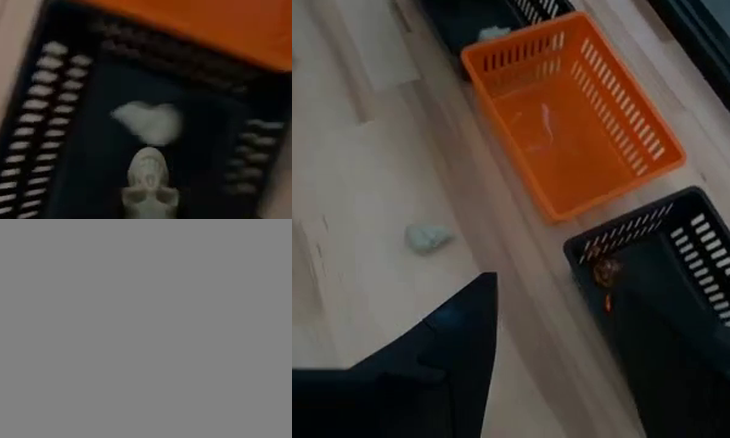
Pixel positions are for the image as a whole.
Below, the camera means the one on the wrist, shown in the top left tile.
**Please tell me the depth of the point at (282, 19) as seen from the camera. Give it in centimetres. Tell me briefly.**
From the viewpoint of this photo, the point at (282, 19) is 17.6 centimetres away.

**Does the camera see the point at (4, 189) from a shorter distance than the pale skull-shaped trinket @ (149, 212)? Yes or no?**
no

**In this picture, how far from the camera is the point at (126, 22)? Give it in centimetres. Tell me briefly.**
Looking through the camera, the point at (126, 22) is about 14.1 centimetres away.

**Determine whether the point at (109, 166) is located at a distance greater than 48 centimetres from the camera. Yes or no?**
no

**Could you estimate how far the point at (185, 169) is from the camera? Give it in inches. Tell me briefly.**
The distance from the camera to the point at (185, 169) is 7.4 inches.

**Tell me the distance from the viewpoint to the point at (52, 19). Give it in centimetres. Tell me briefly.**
The camera sees the point at (52, 19) at a depth of 15.0 centimetres.

